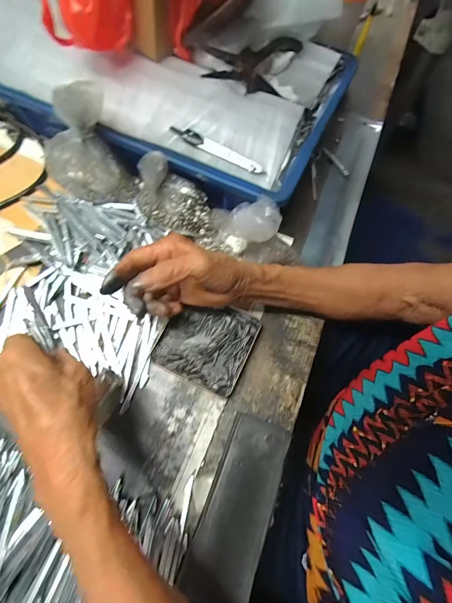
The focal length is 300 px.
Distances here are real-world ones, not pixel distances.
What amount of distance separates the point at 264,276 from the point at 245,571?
260mm

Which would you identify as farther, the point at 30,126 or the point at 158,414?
the point at 30,126

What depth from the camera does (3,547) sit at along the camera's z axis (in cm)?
24.6

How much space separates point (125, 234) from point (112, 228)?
19 mm

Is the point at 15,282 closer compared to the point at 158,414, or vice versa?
the point at 158,414

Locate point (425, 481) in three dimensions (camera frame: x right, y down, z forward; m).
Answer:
(0.132, 0.119, 0.201)

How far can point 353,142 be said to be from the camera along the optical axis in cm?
46.3

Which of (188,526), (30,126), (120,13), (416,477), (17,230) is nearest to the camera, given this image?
(416,477)

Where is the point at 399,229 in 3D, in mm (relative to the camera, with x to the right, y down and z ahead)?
(655, -273, 1151)

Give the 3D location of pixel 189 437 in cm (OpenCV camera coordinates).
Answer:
(-3.7, 13.7, 30.6)

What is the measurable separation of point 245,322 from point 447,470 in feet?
0.698

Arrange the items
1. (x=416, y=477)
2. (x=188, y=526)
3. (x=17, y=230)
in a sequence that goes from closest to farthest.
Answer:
(x=416, y=477), (x=188, y=526), (x=17, y=230)

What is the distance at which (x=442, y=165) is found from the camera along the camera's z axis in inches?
49.78

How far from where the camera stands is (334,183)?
1.408 feet

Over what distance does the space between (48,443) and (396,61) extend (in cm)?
74.7

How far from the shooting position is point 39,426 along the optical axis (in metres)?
0.179

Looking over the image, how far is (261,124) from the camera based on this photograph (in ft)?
1.097

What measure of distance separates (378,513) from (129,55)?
517 millimetres

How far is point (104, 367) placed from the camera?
1.059 feet

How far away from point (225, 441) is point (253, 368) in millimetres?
79

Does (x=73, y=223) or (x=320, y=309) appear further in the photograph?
(x=73, y=223)

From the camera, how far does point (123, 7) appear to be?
0.317 meters

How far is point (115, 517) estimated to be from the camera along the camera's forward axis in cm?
17.7
